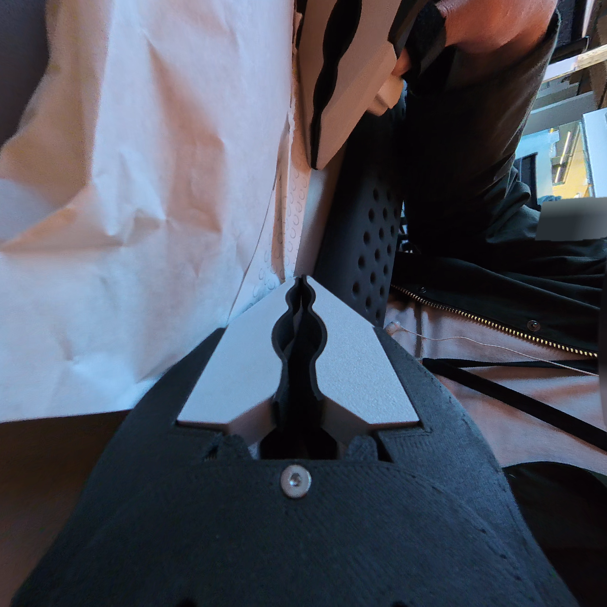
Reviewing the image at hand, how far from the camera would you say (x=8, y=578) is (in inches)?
2.52

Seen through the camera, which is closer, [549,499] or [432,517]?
[432,517]

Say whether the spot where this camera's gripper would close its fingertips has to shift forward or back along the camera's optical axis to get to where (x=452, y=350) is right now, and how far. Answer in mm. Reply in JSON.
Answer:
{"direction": "forward", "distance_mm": 137}

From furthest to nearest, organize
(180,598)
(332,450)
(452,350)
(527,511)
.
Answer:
(452,350) > (527,511) > (332,450) > (180,598)

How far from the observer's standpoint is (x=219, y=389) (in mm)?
73

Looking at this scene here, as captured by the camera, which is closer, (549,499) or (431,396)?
(431,396)

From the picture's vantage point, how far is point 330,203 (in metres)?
0.191

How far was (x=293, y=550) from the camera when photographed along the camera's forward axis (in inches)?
1.64

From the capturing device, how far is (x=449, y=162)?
0.251 metres

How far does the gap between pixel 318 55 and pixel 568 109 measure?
7201mm

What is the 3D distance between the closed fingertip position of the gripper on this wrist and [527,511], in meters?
0.266

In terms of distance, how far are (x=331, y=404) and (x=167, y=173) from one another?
77mm

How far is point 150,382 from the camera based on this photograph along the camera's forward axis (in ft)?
0.248

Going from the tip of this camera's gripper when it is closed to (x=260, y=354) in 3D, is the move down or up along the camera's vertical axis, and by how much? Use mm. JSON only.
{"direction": "down", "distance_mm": 31}

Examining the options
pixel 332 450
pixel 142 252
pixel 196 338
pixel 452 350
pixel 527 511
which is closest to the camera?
pixel 142 252

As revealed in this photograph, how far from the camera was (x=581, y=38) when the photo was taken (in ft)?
2.112

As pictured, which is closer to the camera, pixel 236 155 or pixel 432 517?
pixel 432 517

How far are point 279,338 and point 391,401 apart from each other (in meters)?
0.046

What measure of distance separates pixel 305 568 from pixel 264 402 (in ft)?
0.113

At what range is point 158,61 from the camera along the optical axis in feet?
0.201

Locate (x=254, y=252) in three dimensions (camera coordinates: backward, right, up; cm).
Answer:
(-12.2, -2.4, 2.4)

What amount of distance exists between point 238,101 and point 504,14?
0.166 metres

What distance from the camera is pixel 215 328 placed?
0.103m

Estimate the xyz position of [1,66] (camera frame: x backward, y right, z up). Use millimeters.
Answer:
(-62, -74, 58)

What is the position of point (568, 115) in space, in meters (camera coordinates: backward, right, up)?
(-4.521, 4.706, 3.331)

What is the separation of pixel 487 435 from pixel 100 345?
0.314 meters

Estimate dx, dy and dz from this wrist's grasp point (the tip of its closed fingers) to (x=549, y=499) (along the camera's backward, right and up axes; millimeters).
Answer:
(-56, 202, -176)
